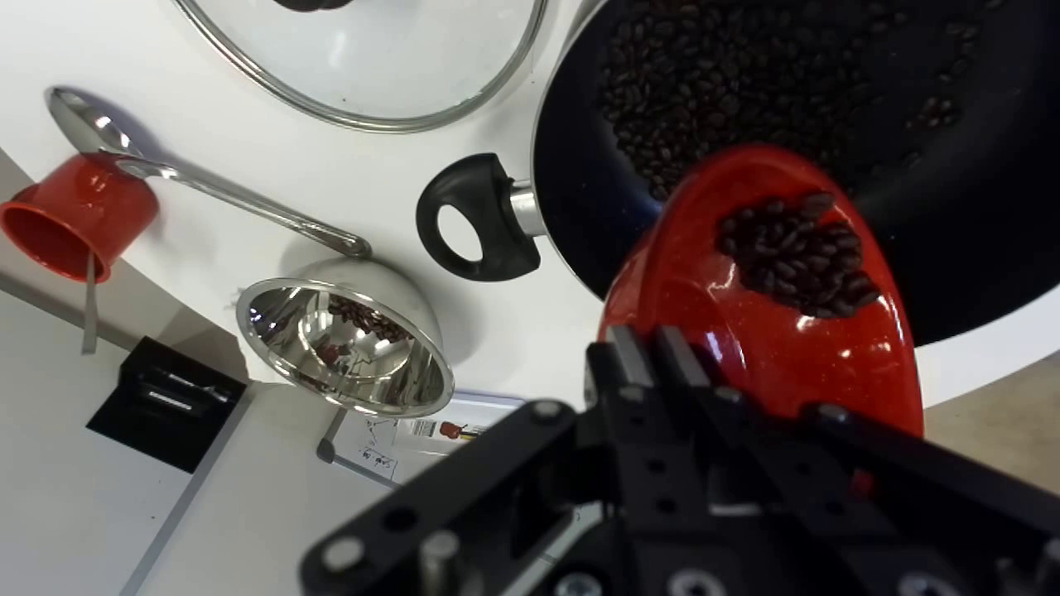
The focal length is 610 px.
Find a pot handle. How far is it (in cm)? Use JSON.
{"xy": [469, 187], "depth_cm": 31.3}
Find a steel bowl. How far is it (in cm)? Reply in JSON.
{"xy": [362, 357], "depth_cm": 59.1}
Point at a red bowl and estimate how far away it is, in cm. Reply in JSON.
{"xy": [797, 358], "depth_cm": 22.7}
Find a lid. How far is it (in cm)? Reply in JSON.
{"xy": [384, 64], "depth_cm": 39.0}
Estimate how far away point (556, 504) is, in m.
0.13
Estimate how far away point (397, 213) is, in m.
0.50
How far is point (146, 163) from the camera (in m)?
0.50
